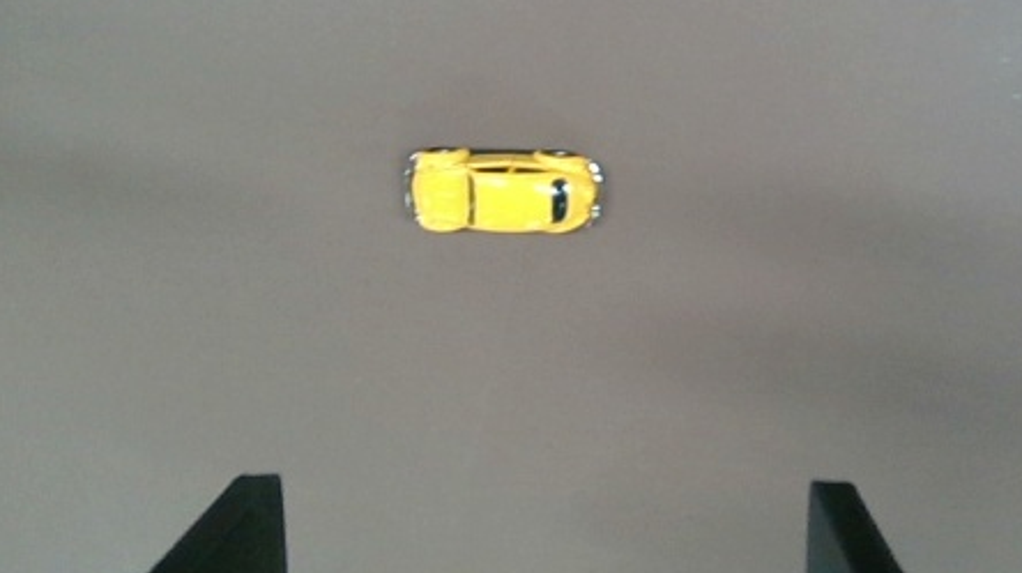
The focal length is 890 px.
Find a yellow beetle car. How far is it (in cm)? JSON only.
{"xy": [461, 189], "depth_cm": 50.2}
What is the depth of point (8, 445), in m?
0.569
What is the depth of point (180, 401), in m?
0.562
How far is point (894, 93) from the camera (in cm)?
51.5
